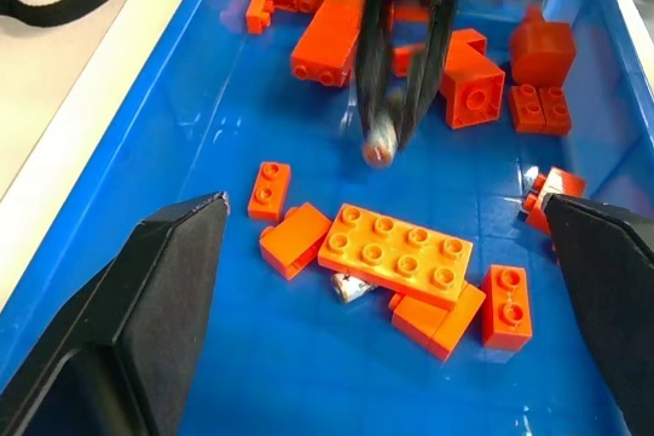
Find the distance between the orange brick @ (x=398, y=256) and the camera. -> Roughly 19.4cm
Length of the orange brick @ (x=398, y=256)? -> Roughly 5.6cm
